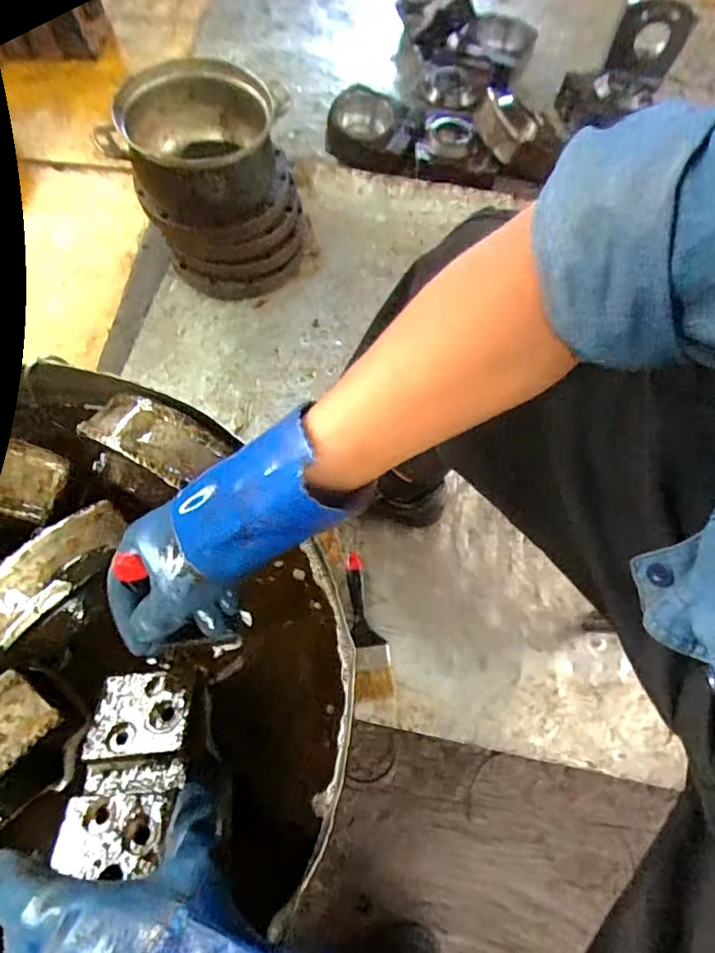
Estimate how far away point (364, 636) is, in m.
0.75
